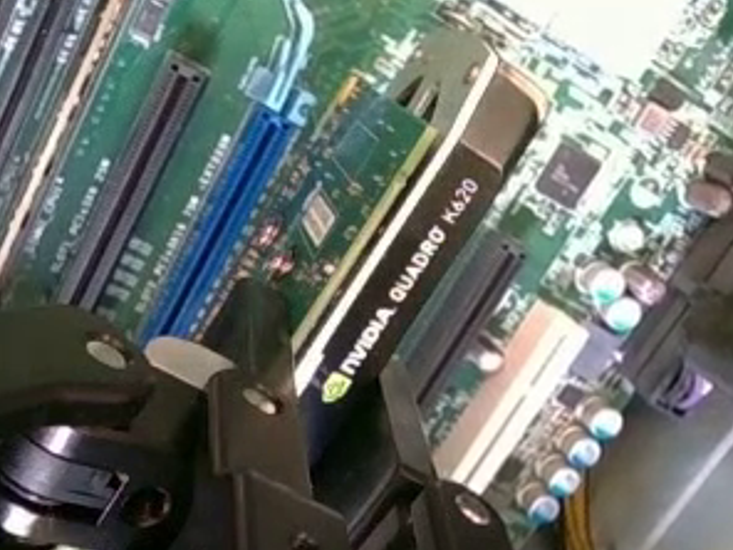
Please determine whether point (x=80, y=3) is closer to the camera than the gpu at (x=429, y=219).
no
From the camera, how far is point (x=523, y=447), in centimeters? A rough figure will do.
25 cm
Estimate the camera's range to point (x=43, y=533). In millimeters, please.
104 mm
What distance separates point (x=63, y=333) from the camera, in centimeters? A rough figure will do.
11 cm
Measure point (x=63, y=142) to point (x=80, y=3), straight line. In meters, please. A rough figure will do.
0.03 m
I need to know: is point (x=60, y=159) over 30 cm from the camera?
no
